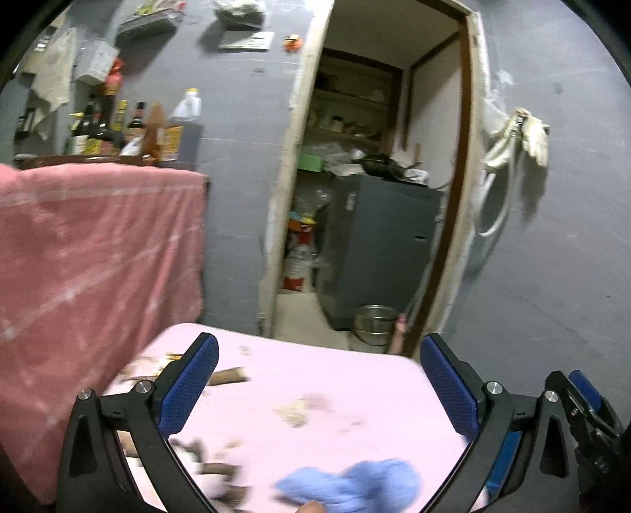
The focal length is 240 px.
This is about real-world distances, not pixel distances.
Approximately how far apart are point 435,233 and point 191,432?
53.67 inches

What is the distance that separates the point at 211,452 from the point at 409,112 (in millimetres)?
2226

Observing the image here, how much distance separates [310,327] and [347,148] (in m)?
1.445

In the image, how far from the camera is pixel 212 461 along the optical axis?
0.160 meters

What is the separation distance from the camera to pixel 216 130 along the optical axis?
0.609m

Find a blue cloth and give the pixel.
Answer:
[355, 483]

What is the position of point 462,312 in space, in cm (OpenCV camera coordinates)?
(64.7, 20.5, 92.4)

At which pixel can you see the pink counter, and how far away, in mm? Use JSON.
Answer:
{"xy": [347, 379], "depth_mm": 328}

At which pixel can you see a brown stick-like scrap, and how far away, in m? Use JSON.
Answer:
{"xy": [231, 375], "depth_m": 0.276}

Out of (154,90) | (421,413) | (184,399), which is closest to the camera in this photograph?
(184,399)

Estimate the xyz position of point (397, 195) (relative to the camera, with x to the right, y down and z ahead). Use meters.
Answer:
(0.401, -0.353, 1.128)

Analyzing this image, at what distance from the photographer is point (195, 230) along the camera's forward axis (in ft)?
1.871

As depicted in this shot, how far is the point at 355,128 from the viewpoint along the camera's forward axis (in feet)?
5.994

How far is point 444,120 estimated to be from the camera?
1.153m

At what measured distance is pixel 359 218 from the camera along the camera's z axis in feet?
3.710

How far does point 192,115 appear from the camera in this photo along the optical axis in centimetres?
47.4

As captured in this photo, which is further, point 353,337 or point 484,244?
point 353,337

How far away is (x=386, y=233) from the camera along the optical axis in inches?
46.41

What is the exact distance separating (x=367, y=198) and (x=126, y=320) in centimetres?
106.4

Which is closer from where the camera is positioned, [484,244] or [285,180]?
[285,180]
